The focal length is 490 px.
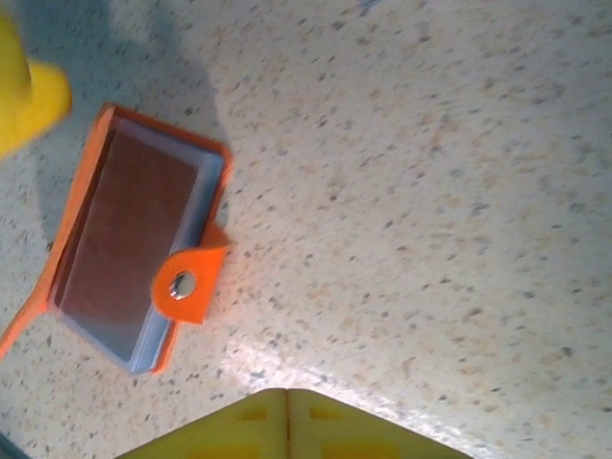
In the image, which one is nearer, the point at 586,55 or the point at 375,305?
the point at 586,55

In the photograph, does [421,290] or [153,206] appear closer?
[421,290]

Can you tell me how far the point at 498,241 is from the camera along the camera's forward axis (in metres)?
0.147

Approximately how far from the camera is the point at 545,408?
139 mm

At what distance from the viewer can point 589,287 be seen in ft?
0.445

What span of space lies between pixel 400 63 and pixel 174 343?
0.456ft

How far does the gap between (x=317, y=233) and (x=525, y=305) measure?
2.75 inches

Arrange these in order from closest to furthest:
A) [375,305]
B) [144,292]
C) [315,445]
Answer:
1. [315,445]
2. [375,305]
3. [144,292]

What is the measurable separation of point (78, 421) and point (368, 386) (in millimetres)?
149

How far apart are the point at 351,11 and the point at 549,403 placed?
0.458ft

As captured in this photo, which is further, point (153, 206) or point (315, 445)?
point (153, 206)

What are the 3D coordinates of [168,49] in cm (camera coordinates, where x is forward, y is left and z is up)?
(20.9, 6.0, 7.9)

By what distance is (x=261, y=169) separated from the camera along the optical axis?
0.185 m

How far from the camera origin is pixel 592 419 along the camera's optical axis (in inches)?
5.27

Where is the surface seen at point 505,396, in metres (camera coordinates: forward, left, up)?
(0.144, -0.058, -0.049)

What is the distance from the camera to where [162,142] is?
193 mm

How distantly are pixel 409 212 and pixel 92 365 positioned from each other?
0.537ft

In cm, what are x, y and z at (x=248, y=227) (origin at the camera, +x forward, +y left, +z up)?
(18.6, 2.2, 0.1)

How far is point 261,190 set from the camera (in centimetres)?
18.4

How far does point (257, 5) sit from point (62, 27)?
4.72 inches

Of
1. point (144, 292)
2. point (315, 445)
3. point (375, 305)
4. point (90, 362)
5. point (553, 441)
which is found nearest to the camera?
point (315, 445)

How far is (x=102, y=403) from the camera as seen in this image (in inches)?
8.60

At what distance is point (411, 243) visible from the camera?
0.519 ft
